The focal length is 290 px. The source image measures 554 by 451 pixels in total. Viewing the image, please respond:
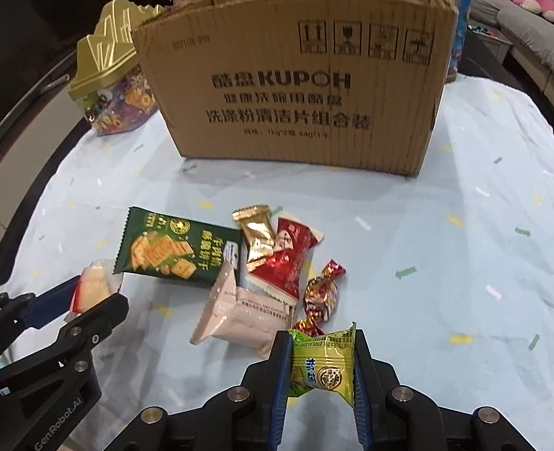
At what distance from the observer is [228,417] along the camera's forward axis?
6.1 cm

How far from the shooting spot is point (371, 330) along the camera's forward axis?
0.17 metres

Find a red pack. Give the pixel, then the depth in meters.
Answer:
(286, 262), 0.178 meters

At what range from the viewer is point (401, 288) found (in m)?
0.18

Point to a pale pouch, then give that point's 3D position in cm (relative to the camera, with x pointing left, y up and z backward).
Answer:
(243, 313), at (1.9, -4.7, -15.1)

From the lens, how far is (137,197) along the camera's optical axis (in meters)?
0.28

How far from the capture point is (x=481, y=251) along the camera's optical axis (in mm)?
180

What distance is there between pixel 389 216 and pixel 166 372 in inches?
7.89

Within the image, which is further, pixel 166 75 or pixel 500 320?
pixel 166 75

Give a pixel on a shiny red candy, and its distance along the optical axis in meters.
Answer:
[321,297], 0.167 meters

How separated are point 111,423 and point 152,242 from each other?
0.14 m

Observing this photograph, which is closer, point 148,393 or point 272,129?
point 148,393

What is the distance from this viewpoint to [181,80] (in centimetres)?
20.7

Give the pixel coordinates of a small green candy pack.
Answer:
(324,364)

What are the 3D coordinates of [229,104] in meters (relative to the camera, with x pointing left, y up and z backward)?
(0.041, 0.097, -0.220)

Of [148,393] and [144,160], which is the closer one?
[148,393]

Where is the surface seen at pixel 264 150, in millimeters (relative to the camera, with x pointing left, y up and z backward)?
(13, 67, -254)

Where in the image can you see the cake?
[95,287]

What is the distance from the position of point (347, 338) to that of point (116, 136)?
1.371 ft

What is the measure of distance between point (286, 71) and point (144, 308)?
0.658 ft

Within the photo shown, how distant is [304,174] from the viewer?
0.25m

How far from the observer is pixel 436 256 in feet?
0.61
